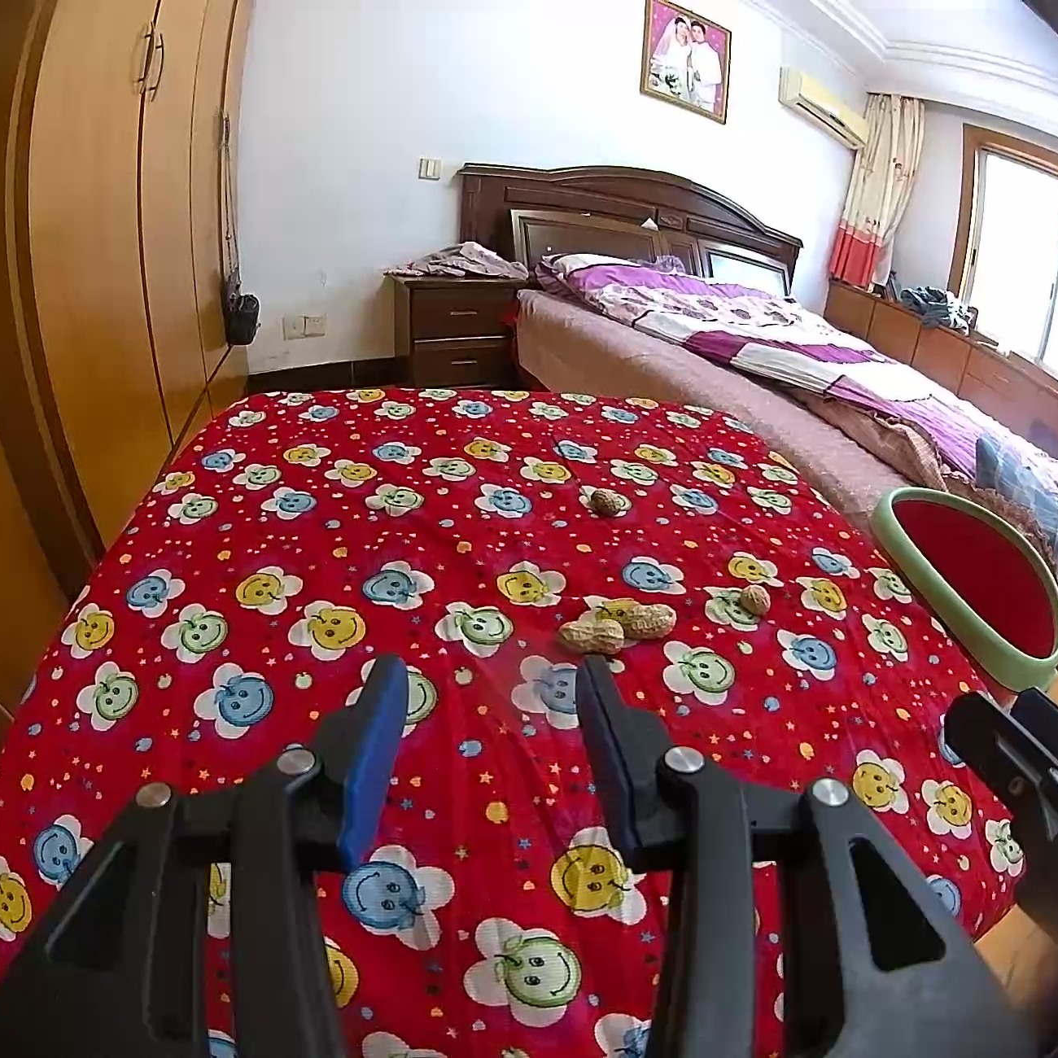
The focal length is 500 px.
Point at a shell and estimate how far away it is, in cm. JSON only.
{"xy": [583, 637], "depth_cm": 22.5}
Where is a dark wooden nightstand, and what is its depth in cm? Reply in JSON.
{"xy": [452, 336], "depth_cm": 171.6}
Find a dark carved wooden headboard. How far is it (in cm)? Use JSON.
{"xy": [592, 207], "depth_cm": 184.5}
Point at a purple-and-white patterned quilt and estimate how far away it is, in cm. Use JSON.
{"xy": [795, 332], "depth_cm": 158.5}
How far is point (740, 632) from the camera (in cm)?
24.2
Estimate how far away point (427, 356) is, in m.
1.73
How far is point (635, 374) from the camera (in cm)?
116.1
